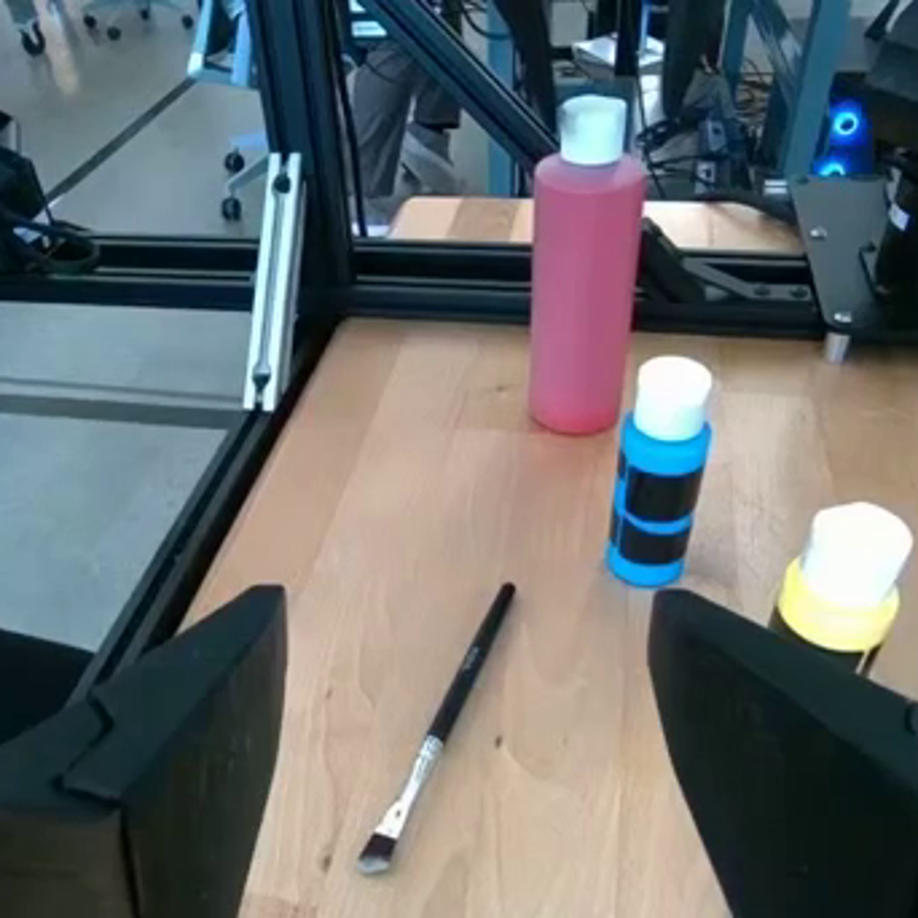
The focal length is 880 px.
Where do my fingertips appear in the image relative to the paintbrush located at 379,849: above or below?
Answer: above
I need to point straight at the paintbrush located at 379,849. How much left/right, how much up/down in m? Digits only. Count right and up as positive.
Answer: (-0.016, -0.163)
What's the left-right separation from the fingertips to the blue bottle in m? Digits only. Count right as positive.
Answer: +0.090
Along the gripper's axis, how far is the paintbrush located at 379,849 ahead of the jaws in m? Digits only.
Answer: 0.133
